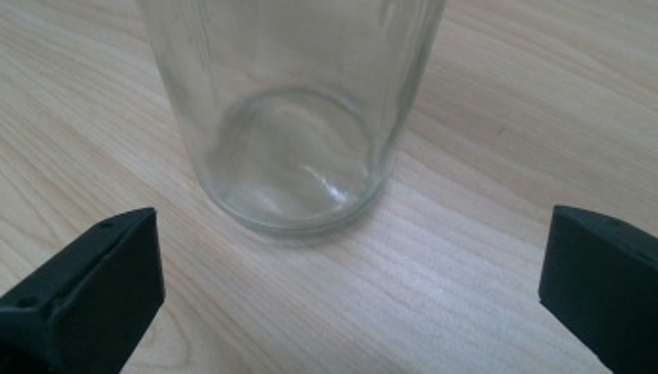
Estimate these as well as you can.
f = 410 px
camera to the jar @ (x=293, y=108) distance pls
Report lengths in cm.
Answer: 19.0 cm
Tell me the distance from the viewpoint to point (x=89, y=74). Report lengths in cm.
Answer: 19.4 cm
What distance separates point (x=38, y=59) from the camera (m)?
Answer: 0.198 m
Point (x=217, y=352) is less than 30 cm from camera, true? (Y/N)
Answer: Y
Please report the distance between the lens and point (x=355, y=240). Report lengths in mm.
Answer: 155 mm
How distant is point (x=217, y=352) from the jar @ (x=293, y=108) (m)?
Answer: 0.110 m
